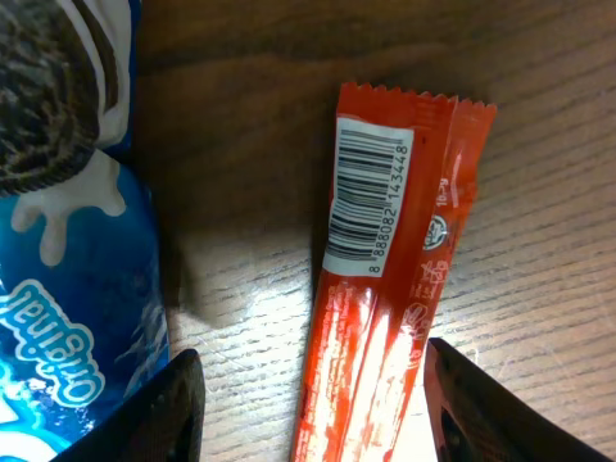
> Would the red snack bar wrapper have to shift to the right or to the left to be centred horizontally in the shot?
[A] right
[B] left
B
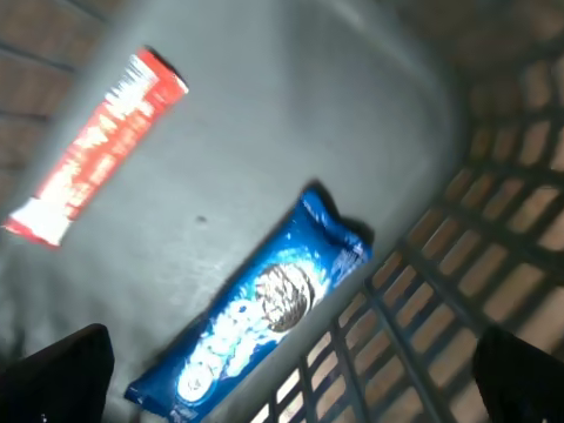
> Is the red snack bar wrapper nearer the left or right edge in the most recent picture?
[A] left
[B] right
A
